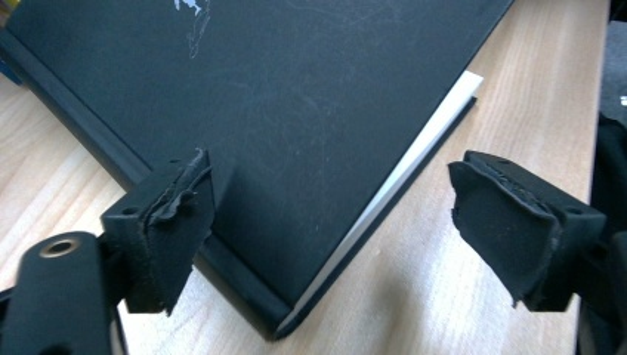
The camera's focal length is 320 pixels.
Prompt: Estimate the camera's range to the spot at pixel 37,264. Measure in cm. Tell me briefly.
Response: Estimated at 5.9 cm.

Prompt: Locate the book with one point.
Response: 296,133

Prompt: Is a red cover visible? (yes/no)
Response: no

